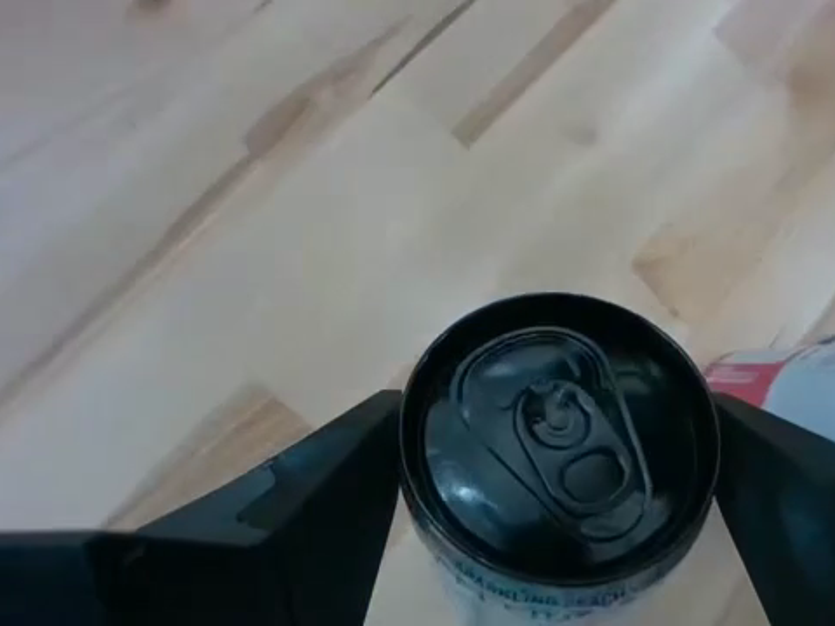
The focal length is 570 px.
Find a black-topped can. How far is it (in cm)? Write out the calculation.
Location: (561, 418)
Edge pixels: (402, 457), (717, 457)
Size in the image = 717 - 402 = 315 px
True size ≈ 5.5 cm
Depth = focal length × true size / size in the image = 570 × 5.5 / 315 = 10.0 cm
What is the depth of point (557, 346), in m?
0.107
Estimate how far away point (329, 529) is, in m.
0.071
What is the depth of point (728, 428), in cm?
9.5
